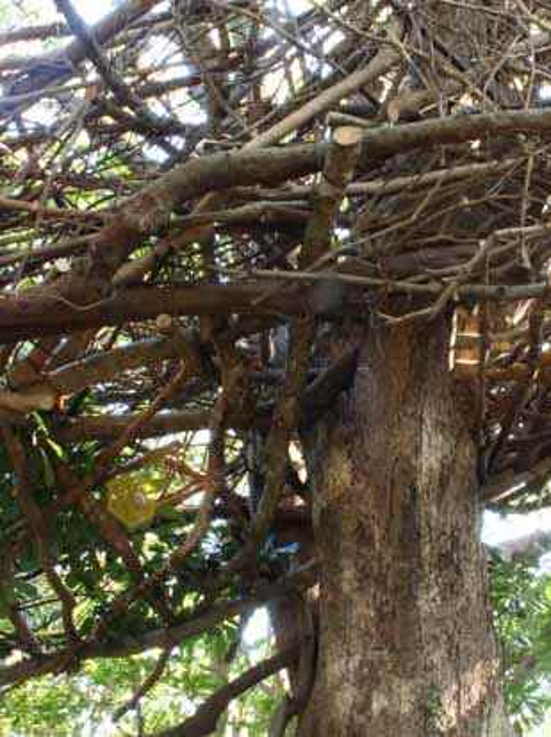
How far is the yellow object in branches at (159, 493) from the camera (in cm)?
247.1
